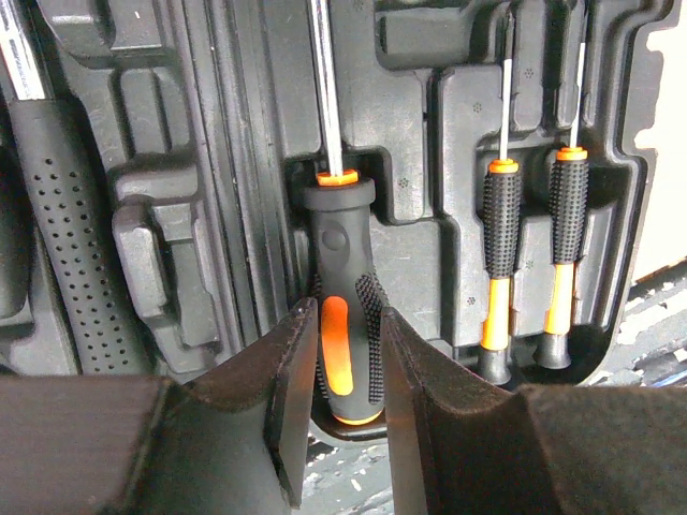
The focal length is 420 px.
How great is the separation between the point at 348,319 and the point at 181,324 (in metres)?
0.06

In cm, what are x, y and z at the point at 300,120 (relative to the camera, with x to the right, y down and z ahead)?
(-1.6, -4.5, 13.3)

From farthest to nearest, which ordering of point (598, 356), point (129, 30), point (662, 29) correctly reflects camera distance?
point (598, 356) > point (662, 29) > point (129, 30)

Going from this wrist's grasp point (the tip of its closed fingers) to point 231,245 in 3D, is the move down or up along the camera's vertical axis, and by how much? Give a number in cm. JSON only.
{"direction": "up", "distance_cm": 2.4}

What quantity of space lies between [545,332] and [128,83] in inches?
7.37

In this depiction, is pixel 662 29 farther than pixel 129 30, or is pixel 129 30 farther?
pixel 662 29

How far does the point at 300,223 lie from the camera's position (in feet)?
0.48

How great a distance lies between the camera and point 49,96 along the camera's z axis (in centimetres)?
12.1

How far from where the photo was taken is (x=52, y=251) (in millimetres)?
130

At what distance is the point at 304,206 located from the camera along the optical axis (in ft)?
0.46

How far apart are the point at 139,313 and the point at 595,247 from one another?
0.18 meters

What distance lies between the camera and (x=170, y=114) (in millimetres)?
143

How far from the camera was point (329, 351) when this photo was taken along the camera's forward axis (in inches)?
6.04

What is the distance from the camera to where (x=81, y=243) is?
0.13 metres

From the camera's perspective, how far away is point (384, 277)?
0.16m

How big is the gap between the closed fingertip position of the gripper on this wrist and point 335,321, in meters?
0.005

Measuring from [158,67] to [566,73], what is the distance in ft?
0.46

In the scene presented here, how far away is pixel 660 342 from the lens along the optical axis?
234mm

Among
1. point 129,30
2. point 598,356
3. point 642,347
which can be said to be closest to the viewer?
point 129,30

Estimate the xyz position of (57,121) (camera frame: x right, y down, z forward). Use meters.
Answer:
(-0.086, -0.041, 0.122)

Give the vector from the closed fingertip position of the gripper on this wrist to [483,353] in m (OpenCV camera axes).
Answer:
(0.058, 0.021, 0.030)

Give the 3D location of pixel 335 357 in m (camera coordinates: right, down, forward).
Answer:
(-0.005, 0.035, 0.154)

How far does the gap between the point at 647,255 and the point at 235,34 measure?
21.8 cm

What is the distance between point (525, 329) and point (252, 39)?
0.15 metres

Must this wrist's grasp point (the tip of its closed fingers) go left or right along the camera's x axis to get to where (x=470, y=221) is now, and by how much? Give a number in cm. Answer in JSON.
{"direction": "right", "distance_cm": 4.5}

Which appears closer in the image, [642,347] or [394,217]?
[394,217]

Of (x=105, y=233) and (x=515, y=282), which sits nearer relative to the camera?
(x=105, y=233)
